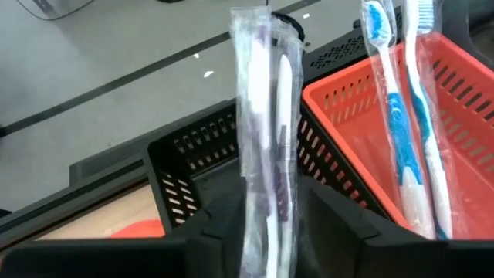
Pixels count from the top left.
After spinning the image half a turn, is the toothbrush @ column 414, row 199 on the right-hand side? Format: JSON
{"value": "no"}
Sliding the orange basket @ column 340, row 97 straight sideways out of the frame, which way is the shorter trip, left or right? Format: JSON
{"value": "right"}
